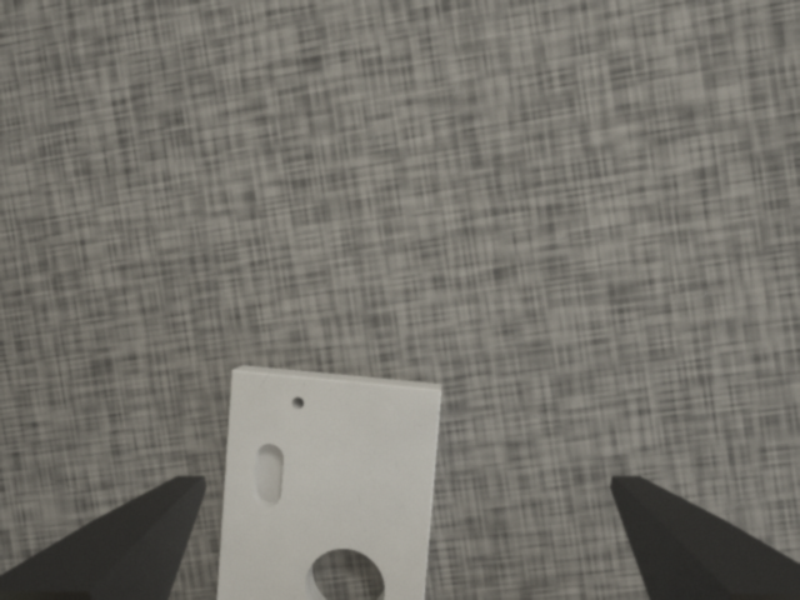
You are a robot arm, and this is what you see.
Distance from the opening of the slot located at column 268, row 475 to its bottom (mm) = 4
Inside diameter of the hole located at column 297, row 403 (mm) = 4
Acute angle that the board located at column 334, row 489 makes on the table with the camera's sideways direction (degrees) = 85
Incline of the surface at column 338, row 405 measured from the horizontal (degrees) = 0
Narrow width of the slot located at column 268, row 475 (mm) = 10
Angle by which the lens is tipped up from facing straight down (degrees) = 5
